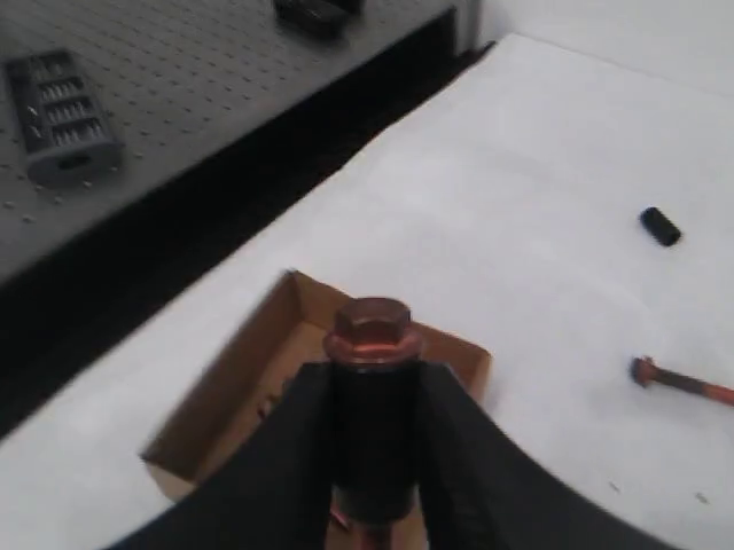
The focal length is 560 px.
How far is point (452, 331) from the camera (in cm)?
42.4
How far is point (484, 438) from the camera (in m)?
0.085
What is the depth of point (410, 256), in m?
0.479
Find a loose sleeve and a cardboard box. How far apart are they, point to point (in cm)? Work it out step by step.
Loose sleeve: pixel (660, 225), depth ≈ 49.0 cm
Cardboard box: pixel (235, 395), depth ≈ 36.9 cm
Gap across the image ≈ 35.6 cm
Depth gap = 49.0 - 36.9 = 12.1 cm
Distance = √(gap across the image² + depth gap²) = √(35.6² + 12.1²) = 37.6 cm
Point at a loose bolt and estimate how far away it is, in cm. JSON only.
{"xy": [679, 382], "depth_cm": 38.8}
